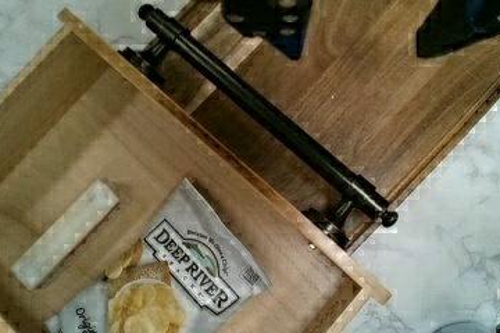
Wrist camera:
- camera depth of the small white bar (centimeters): 40.3
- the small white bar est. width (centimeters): 3.0
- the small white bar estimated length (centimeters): 11.6
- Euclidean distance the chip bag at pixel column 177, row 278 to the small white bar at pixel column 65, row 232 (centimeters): 11.5
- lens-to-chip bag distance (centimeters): 38.8
